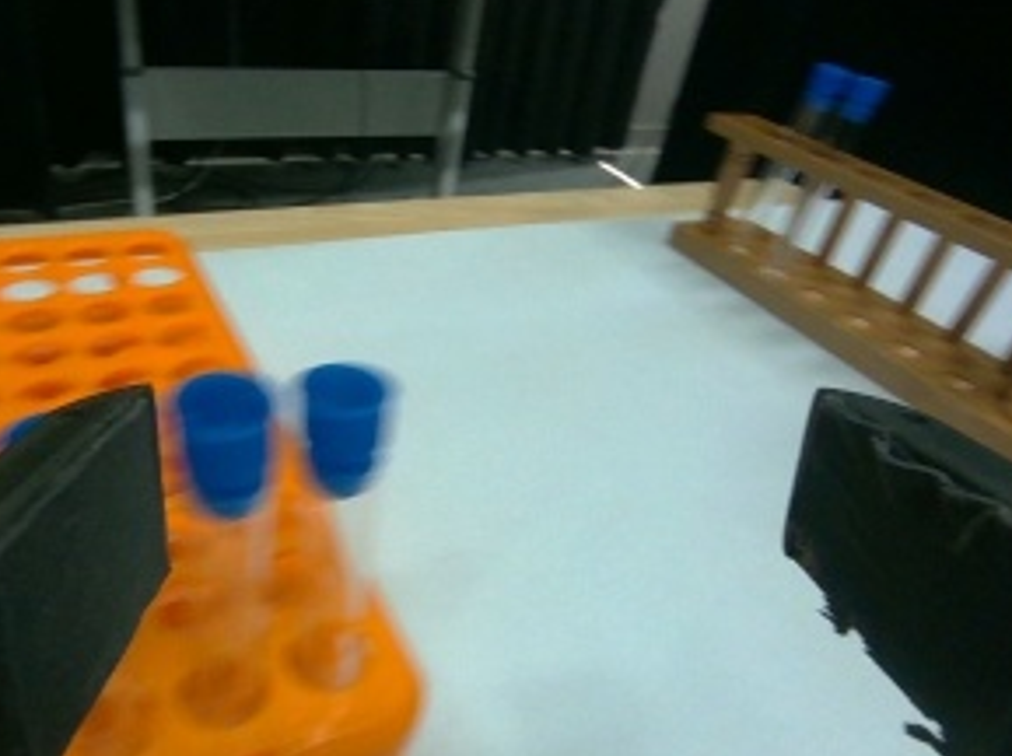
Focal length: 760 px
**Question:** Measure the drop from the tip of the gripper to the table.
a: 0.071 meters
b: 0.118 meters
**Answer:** b

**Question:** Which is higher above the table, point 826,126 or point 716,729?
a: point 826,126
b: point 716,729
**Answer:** a

